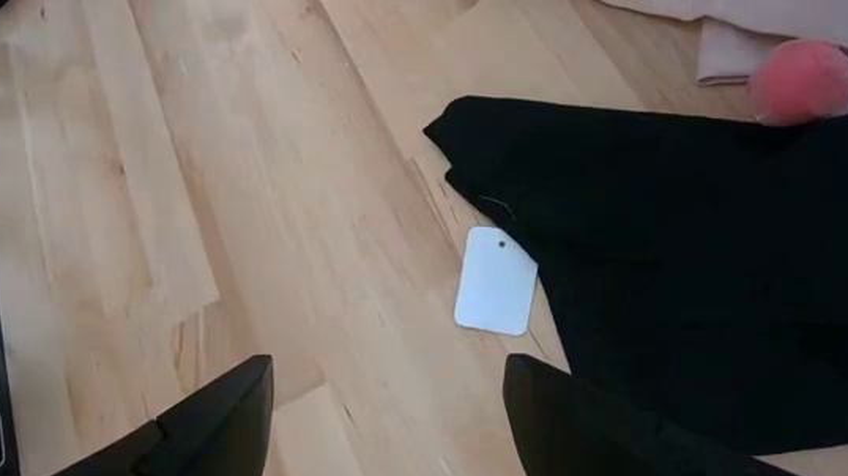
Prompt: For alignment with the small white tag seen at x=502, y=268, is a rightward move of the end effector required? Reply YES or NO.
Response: YES

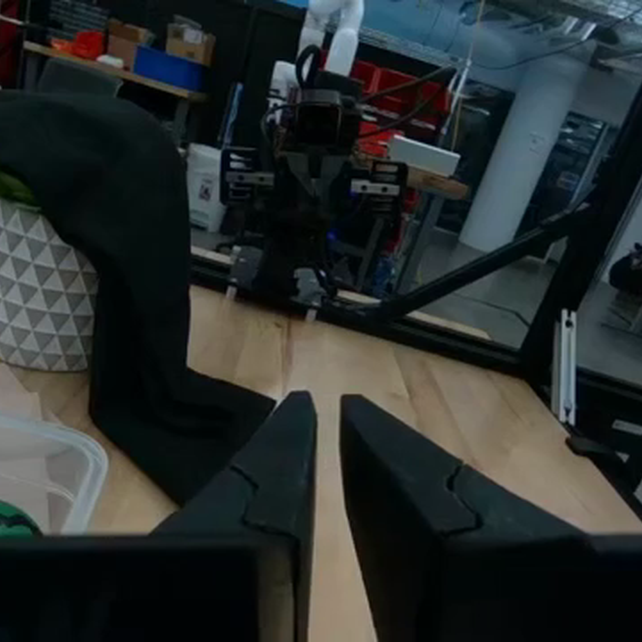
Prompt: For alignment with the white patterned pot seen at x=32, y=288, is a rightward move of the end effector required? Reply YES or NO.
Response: NO

